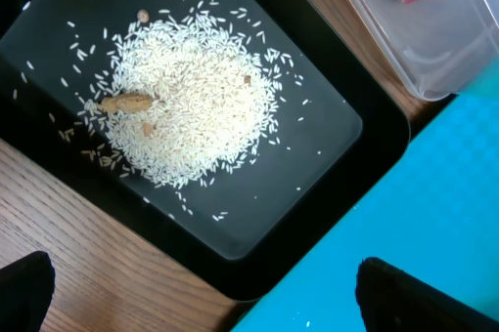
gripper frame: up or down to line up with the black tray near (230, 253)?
Down
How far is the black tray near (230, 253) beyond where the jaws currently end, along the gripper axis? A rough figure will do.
14 cm
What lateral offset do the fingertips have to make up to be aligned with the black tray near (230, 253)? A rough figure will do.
Right 2 cm
